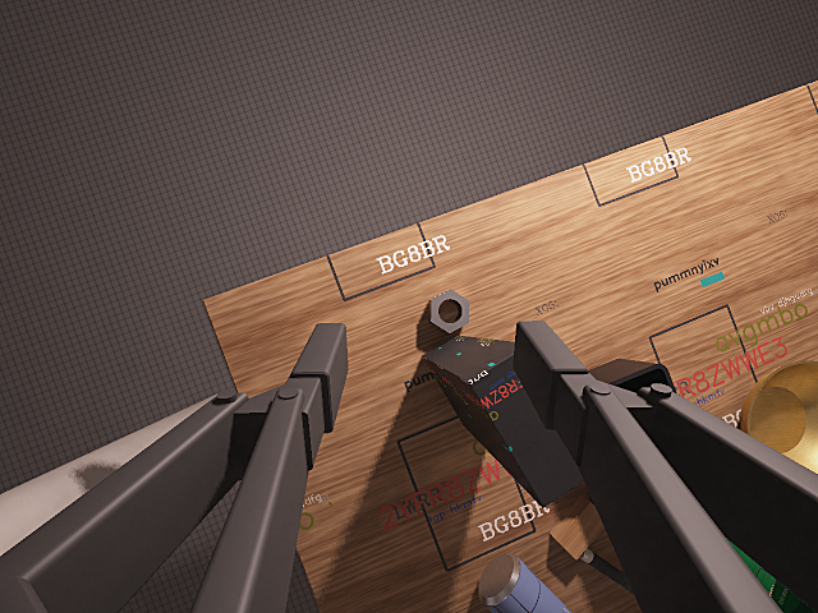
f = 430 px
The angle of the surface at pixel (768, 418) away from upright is 90 deg.
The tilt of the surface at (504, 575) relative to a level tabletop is 89 deg.
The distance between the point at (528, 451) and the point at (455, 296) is 20.9 cm.
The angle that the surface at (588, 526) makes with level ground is 0 deg.
